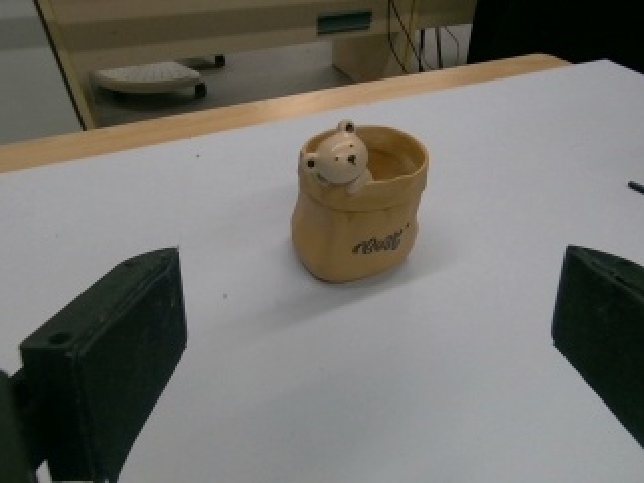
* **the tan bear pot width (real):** 0.075 m
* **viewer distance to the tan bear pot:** 0.246 m
